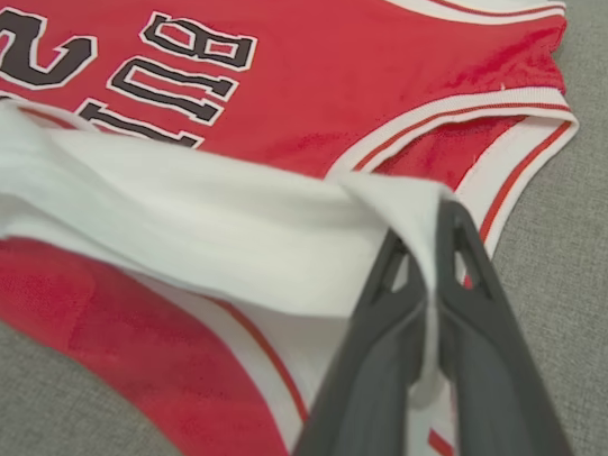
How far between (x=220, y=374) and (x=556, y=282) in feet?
0.362

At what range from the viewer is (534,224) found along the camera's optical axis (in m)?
0.191

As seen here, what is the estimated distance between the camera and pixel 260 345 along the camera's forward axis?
16.8 centimetres

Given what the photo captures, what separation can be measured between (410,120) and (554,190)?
0.207ft

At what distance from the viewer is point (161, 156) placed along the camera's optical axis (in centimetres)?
12.7

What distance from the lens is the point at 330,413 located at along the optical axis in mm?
66

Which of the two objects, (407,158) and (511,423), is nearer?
(511,423)

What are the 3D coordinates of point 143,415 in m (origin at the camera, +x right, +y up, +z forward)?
(-0.046, -0.054, 0.178)

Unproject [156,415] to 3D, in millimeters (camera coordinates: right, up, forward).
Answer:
(-41, -54, 176)

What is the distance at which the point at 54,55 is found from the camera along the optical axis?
27.6cm

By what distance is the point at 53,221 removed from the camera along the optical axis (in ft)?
0.419

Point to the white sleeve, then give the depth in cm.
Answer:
(187, 216), 12.3 cm

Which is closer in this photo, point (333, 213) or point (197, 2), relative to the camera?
point (333, 213)

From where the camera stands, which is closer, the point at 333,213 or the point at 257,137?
the point at 333,213

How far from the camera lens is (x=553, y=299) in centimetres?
17.5

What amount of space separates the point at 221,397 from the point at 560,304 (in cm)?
10.9

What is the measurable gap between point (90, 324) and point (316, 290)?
0.352ft

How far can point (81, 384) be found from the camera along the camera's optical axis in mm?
186
